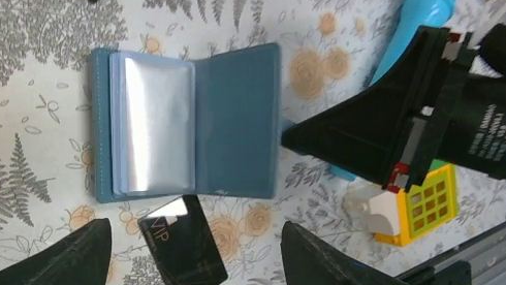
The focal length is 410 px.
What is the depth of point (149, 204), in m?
0.308
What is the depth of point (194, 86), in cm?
30.9
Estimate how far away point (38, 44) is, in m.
0.261
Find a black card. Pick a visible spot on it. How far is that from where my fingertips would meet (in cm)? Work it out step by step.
Where the fingertips would meet: at (194, 230), depth ~ 14.9 cm
Black card: at (177, 231), depth ~ 32.0 cm
Ahead = object depth - fingertip depth = 32.0 - 14.9 = 17.1 cm
Right of the fingertips ~ -1.6 cm
Down from the fingertips ~ 2.2 cm
Total distance = sqrt(ahead**2 + right**2 + down**2) = sqrt(17.1**2 + (-1.6)**2 + 2.2**2) = 17.3 cm
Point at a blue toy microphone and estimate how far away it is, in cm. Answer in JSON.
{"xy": [429, 6], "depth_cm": 39.5}
